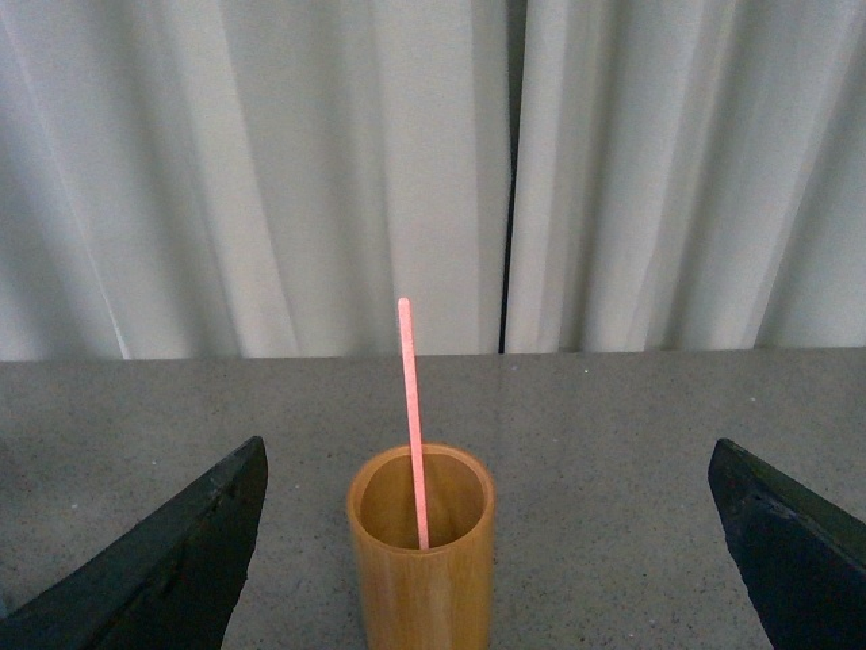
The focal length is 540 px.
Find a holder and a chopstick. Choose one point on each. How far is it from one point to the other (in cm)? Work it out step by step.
Holder: pixel (421, 568), depth ~ 26.1 cm
Chopstick: pixel (410, 405), depth ~ 31.0 cm
Offset across the image ~ 7.3 cm
Depth offset = 31.0 - 26.1 = 4.9 cm
Straight-line distance = sqrt(offset across the image**2 + depth offset**2) = sqrt(7.3**2 + 4.9**2) = 8.8 cm
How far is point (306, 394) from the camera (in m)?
0.588
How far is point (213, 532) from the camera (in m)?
0.079
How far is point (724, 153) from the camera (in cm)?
56.2
